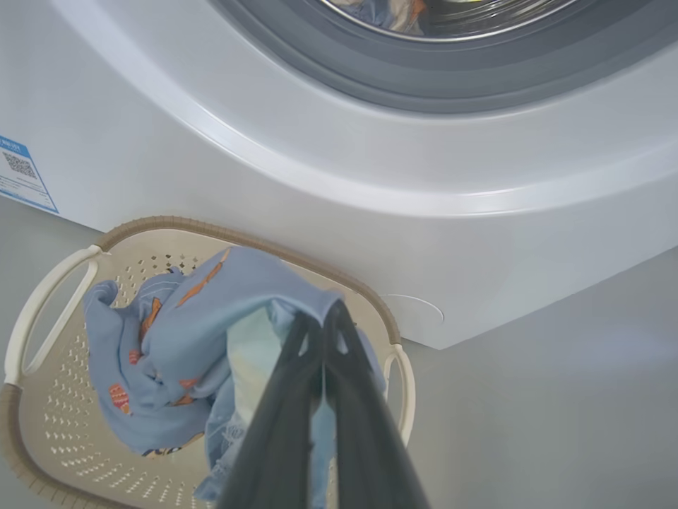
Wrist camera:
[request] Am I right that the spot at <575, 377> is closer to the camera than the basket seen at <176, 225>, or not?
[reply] Nope
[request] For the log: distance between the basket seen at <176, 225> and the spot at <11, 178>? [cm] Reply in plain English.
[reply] Going straight from the basket seen at <176, 225> to the spot at <11, 178> covers 18.6 cm.
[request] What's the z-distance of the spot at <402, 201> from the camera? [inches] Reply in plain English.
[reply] From where the picture was taken, the spot at <402, 201> is about 10.7 in away.
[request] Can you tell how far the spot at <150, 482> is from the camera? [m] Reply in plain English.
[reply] The spot at <150, 482> appears at a camera distance of 0.271 m.
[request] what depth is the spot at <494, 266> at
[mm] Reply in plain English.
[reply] The spot at <494, 266> is at a depth of 312 mm.
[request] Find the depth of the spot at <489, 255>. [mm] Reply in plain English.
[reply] In camera coordinates, the spot at <489, 255> has a depth of 301 mm.
